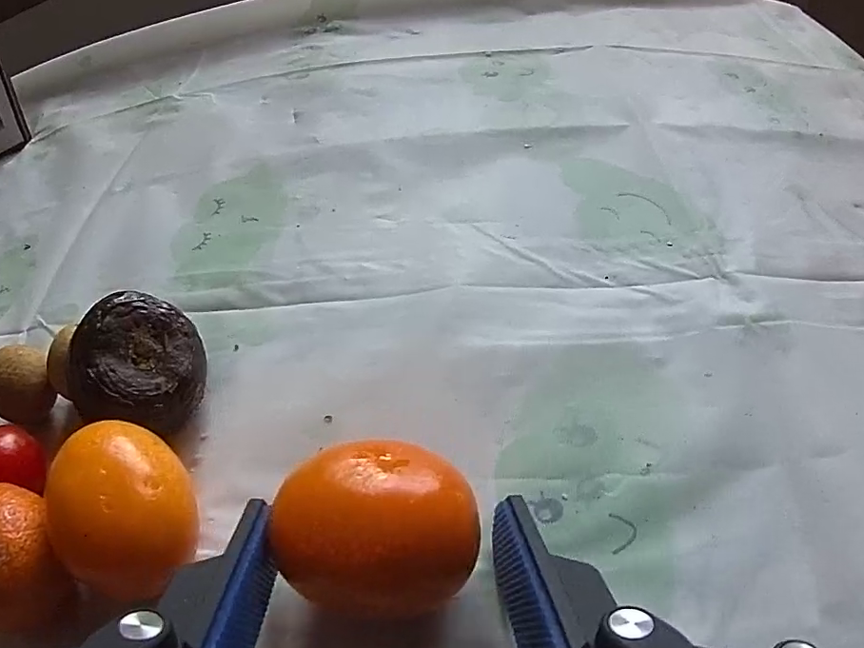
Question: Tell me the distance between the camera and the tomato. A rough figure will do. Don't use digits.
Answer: six inches

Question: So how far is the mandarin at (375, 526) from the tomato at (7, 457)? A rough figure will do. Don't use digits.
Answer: four inches

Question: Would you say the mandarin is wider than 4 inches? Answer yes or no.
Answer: no

